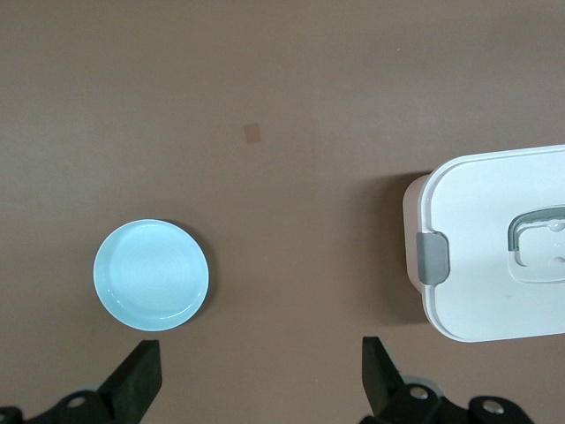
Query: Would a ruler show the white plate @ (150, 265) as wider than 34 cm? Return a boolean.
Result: false
